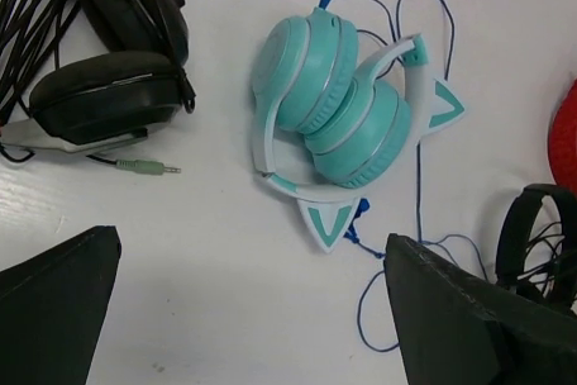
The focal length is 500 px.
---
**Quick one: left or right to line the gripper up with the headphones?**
left

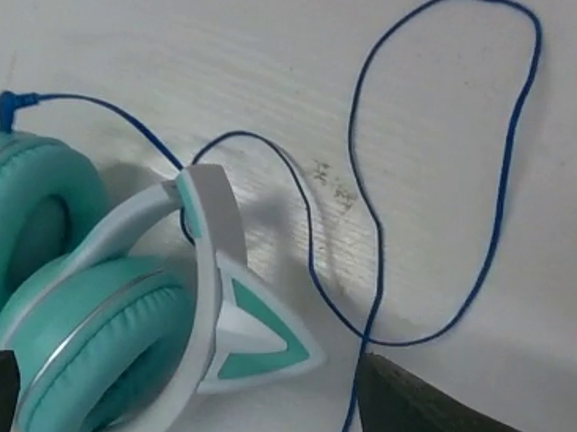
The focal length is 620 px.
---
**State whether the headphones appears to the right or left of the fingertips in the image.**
left

